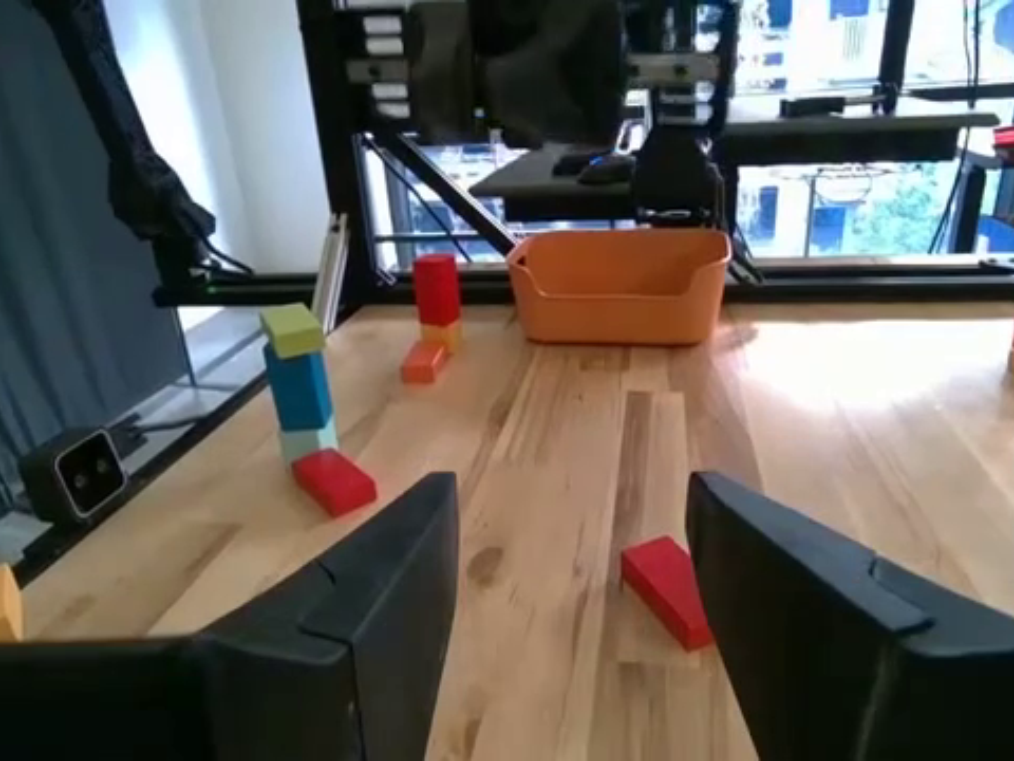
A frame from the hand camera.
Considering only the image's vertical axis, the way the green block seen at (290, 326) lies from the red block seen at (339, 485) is up.
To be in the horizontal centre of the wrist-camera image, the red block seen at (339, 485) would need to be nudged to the right.
